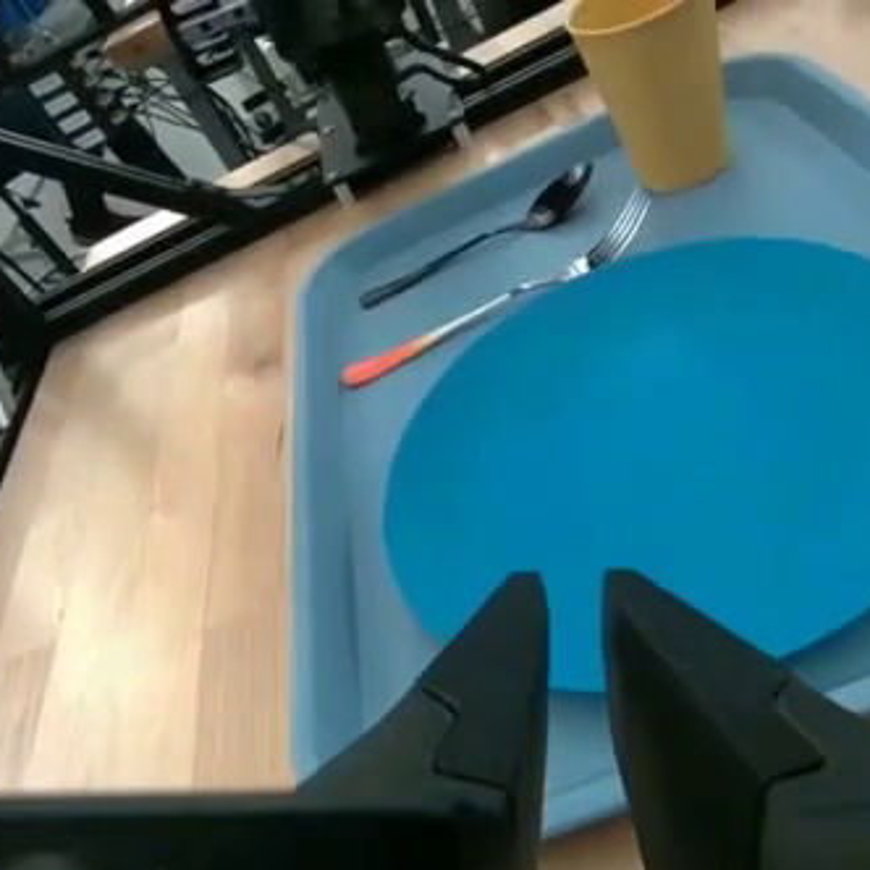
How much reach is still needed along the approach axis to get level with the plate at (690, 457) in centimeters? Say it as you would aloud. Twenty-four centimetres
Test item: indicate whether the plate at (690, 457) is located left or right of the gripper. Right
